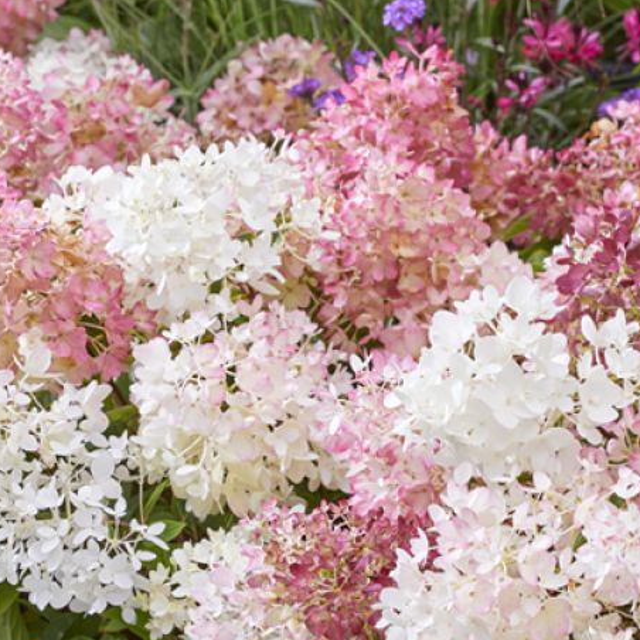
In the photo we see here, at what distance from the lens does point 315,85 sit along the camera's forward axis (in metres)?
6.96

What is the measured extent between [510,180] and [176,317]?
940mm

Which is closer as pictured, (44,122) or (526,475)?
(526,475)

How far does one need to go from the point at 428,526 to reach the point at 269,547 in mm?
161

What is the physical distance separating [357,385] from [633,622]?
1.02m

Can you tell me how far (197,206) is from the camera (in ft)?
16.5

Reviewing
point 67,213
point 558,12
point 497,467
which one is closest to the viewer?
point 497,467

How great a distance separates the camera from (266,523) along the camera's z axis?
14.4 ft

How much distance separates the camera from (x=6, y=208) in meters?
5.08

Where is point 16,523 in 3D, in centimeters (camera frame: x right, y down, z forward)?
(-34, 23, 482)

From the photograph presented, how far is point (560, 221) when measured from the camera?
19.8 ft

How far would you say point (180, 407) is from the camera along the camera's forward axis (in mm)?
4741

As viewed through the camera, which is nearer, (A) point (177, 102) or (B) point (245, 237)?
(B) point (245, 237)

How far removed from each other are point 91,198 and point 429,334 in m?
0.64

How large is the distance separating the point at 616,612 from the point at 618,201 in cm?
113

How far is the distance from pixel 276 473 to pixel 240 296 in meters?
0.72

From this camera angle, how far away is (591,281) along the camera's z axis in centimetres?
477

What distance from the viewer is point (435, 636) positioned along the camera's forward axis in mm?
3900

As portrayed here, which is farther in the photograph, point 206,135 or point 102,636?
point 206,135

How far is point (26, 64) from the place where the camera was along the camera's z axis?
737 cm

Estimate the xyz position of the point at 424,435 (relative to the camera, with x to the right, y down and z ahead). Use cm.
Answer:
(10, 11, 419)

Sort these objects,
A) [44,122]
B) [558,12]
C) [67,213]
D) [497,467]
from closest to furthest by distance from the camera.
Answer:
[497,467] < [67,213] < [44,122] < [558,12]

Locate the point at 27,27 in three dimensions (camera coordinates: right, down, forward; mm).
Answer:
(-510, -510, 7478)
